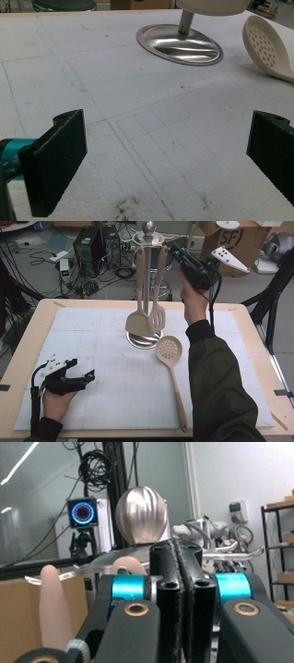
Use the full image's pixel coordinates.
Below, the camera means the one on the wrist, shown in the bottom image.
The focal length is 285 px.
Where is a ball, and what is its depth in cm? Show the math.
Location: (140, 515)
Endpoints: (138, 486), (144, 544)
Size in pixels = √((144 − 138)² + (544 − 486)²) = 58 px
True size ≈ 3.5 cm
Distance = focal length × true size / size in pixels = 285 × 3.5 / 58 = 17.2 cm
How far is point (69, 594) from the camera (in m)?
2.081
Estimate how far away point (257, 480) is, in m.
3.111
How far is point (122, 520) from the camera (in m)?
0.171
